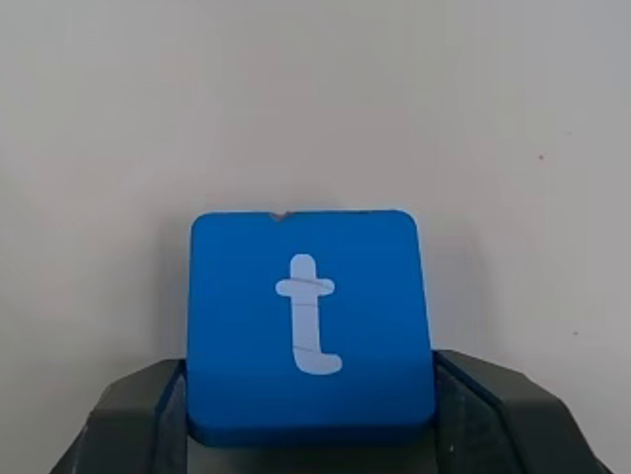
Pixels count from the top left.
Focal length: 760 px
Estimate the camera's range to the point at (x=343, y=388). Report lengths in cm. No need to be exact.
Answer: 9 centimetres
I need the depth offset of the point at (x=268, y=138) relative to the point at (x=257, y=354), please. Report lengths in cm. No need to be exact.
Answer: 4 centimetres
Find the real distance, not the image one, between the point at (x=266, y=411) and the point at (x=268, y=138). Report lengths in cm. No need to be exact.
Answer: 6 centimetres
Quick one: depth of the point at (x=266, y=411) (cm)? No need to be exact.
Answer: 9 centimetres
Depth estimate for the point at (x=413, y=316), please. Report lengths in cm. No need to be exact.
Answer: 10 centimetres
How far does the point at (x=115, y=442) lie from the point of view of this shot (cm)? No need to be exact.
Answer: 7 centimetres
How far does the point at (x=597, y=473) lie from the point of view of this shot (cm)? No need to be exact.
Answer: 7 centimetres
